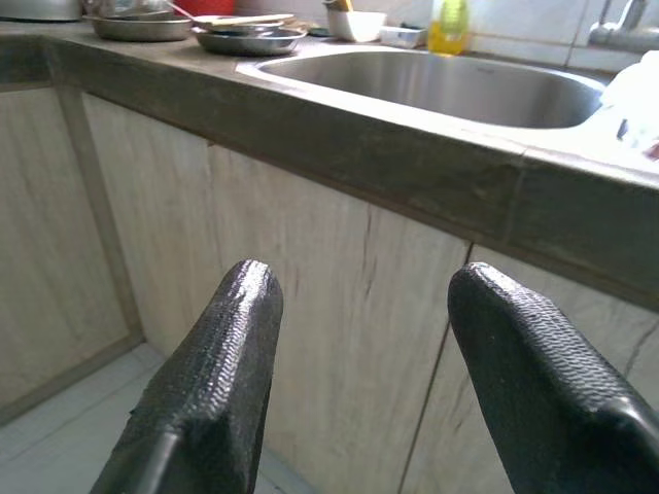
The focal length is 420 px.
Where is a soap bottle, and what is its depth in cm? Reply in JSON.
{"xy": [449, 26], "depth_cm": 78.6}
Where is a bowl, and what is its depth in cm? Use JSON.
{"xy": [351, 26], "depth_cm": 86.1}
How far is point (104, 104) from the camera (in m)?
0.773
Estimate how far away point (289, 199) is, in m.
0.519
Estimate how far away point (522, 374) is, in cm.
6.9
